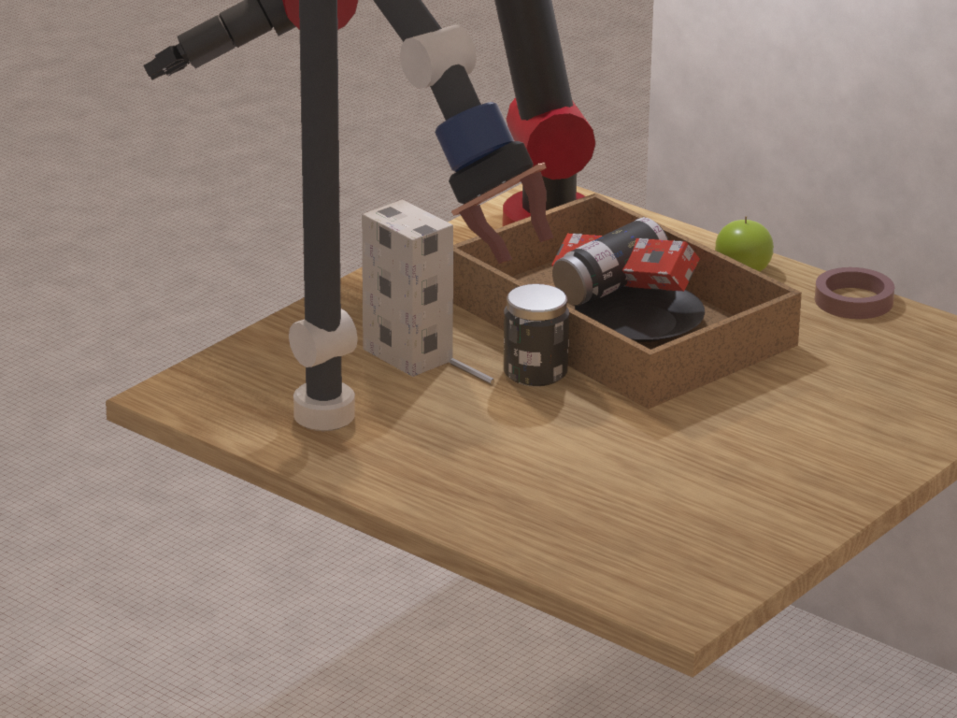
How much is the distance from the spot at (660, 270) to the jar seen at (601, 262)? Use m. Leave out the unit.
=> 0.08
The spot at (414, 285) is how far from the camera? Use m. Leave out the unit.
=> 3.72
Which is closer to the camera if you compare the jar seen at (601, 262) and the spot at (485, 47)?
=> jar seen at (601, 262)
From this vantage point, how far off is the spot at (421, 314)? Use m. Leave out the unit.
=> 3.75
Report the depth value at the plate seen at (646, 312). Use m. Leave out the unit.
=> 3.92
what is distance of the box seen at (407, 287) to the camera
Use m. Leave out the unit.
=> 3.73
